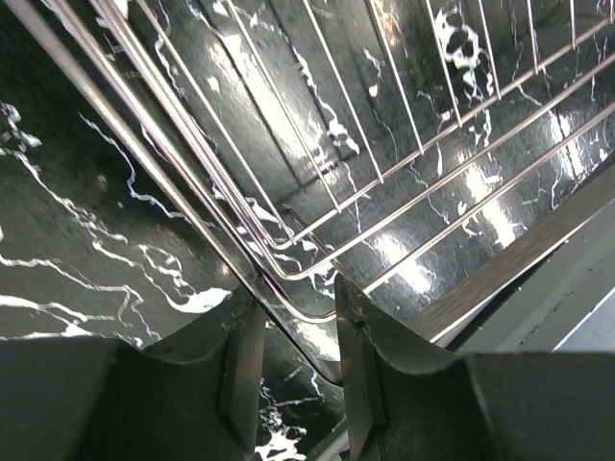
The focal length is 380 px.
**Tell me the distance between the camera and point (570, 311). Round it.**
Maybe 15 inches.

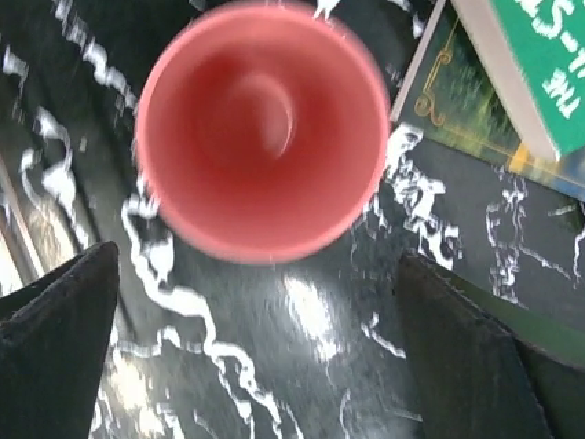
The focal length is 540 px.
**Tell me the distance between the camera and point (331, 237). Round it.**
Maybe 7 inches.

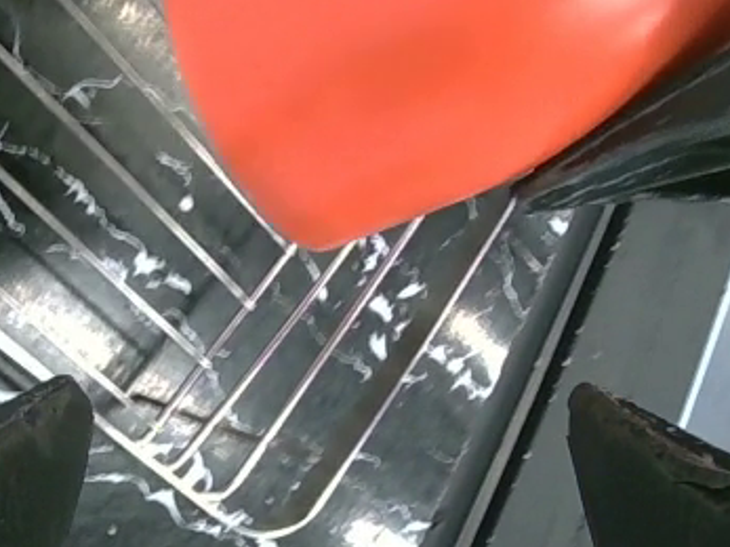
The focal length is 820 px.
**Tell me the distance between the camera and point (236, 316). Round it.**
Maybe 14 inches.

